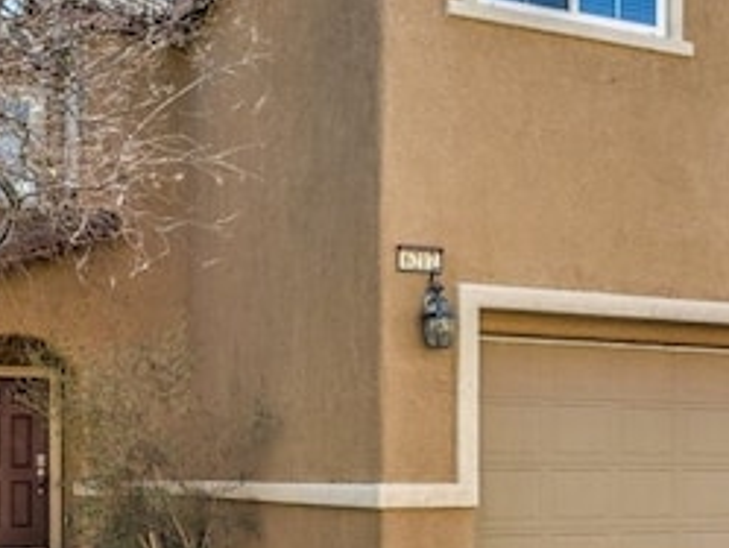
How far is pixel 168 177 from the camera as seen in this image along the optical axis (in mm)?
14619

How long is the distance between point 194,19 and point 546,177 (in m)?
4.99

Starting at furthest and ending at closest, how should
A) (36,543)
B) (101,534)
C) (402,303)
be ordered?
(36,543) → (101,534) → (402,303)

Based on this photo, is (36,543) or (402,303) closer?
(402,303)

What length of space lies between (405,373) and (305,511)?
1867mm

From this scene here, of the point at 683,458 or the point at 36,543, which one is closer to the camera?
the point at 683,458

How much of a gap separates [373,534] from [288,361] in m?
2.42

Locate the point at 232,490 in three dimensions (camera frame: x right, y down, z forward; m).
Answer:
(-1.15, 1.92, 13.02)

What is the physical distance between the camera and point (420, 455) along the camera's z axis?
10.1m

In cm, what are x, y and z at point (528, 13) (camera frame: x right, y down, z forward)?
(125, -198, 1077)

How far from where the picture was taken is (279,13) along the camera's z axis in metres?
12.9

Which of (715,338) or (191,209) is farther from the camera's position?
(191,209)

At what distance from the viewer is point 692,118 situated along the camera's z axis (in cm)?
1123

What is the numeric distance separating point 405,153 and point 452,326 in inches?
50.6

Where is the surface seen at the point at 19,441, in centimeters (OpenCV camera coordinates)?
(-423, 205, 1834)

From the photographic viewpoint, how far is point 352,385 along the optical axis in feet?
35.0

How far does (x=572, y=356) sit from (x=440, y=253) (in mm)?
1590

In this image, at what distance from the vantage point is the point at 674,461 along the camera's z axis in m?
11.5

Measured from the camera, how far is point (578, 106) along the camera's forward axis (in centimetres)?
1089

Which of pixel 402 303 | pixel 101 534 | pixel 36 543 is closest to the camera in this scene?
pixel 402 303

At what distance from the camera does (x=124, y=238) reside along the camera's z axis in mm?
15305

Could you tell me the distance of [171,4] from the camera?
11.7 m

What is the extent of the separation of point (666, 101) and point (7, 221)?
16.5 feet
